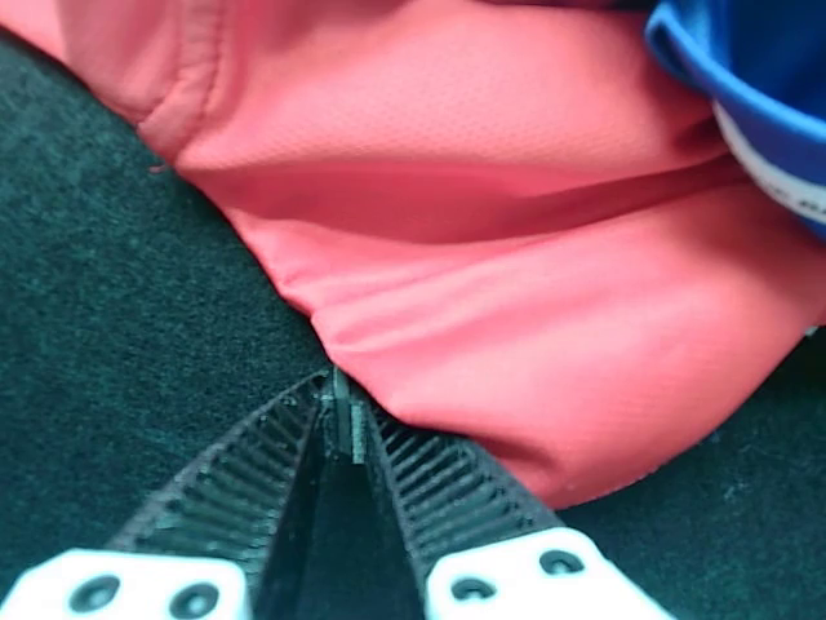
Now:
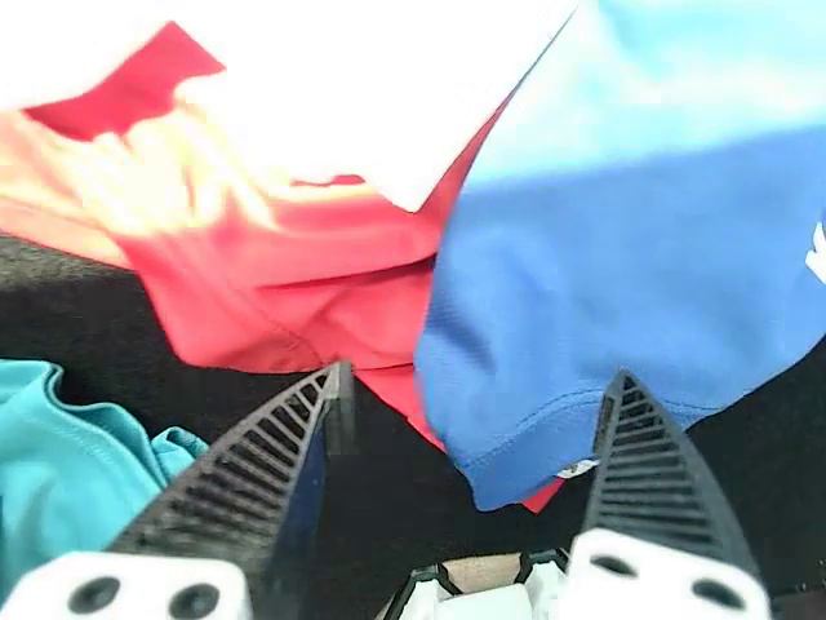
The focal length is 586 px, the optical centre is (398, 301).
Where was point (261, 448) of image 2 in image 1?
on the gripper
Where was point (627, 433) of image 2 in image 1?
on the gripper
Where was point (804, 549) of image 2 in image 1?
out of view
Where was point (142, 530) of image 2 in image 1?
on the gripper
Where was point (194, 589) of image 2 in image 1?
on the gripper
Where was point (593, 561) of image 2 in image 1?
on the gripper
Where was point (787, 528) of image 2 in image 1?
out of view
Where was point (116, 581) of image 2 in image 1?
on the gripper
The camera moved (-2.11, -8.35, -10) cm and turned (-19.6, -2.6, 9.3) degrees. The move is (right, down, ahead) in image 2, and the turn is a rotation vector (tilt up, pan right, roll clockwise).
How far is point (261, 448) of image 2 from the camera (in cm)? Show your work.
Same point in image 1: it moves with the camera, so can't triangulate
Depth ≈ 10.4 cm
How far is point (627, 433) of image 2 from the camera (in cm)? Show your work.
Same point in image 1: it moves with the camera, so can't triangulate
Depth ≈ 10.6 cm
